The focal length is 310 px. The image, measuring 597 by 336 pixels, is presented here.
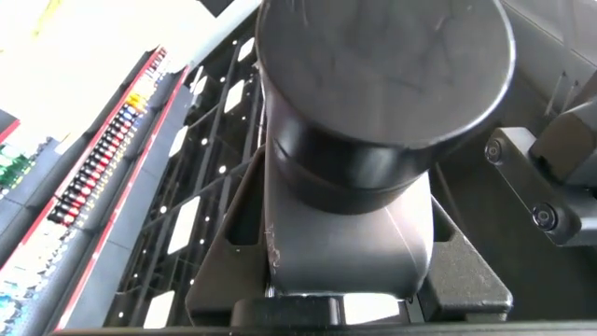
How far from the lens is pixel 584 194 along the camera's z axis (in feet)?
0.626

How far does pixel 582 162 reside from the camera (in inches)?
7.01

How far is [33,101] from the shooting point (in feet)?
2.455

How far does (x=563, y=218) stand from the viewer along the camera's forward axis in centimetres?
18.2

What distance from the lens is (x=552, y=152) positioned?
0.639ft

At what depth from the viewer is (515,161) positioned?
0.695 ft

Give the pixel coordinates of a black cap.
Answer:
(382, 76)

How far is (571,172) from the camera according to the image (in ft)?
0.604

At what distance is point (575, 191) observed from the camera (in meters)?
0.189
